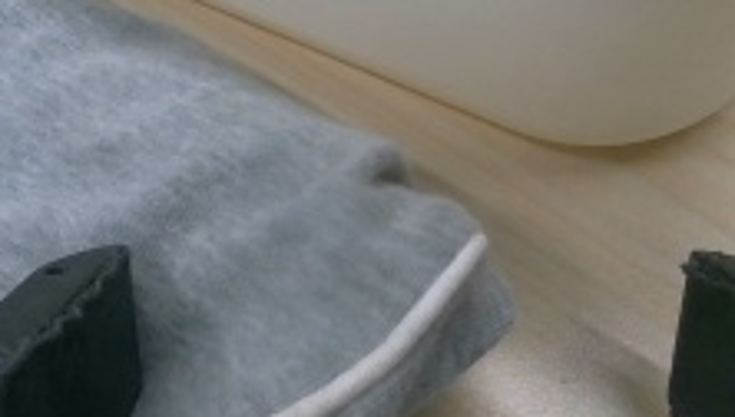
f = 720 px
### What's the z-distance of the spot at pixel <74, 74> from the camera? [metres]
0.142 m

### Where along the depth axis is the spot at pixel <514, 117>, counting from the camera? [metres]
0.132 m

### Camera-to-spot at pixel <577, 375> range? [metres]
0.114 m

